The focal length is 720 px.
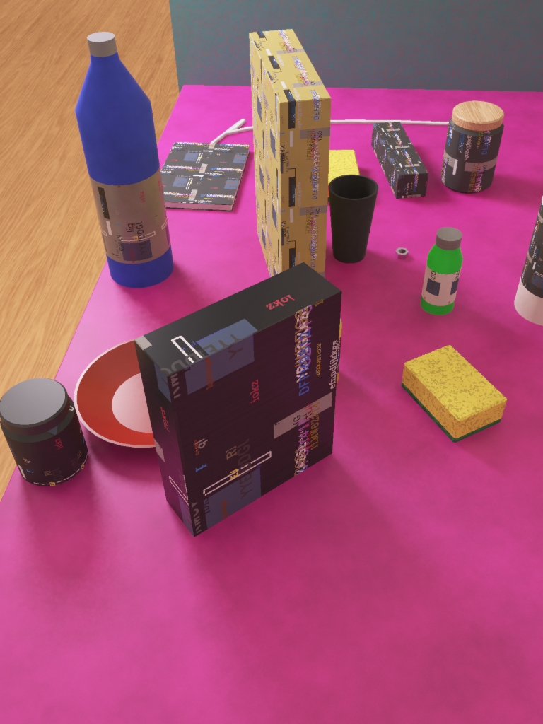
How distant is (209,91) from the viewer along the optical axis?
1.424 m

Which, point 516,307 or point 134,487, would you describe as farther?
point 516,307

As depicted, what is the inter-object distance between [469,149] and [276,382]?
2.057 feet

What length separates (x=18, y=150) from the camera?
10.214ft

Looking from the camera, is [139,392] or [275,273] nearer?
[139,392]

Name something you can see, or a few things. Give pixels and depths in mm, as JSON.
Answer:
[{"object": "nut", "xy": [401, 253], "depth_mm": 1002}, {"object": "box", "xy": [289, 151], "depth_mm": 761}]

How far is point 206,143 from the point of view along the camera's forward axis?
1.240 m

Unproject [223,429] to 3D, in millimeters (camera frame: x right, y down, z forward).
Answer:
(-41, 58, 620)

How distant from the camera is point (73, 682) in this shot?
0.592 m

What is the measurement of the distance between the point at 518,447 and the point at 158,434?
381mm

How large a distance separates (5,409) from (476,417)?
0.471m

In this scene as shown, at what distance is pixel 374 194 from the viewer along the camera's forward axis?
3.054 feet

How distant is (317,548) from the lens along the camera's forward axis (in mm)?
678

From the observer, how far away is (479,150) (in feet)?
3.513

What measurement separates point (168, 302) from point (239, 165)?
0.348m

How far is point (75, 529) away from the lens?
2.292 feet

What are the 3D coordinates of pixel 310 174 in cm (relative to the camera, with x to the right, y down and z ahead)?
(4.2, -20.3, 78.4)

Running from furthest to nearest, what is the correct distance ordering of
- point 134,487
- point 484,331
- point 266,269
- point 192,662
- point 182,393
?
point 266,269 > point 484,331 > point 134,487 > point 192,662 > point 182,393
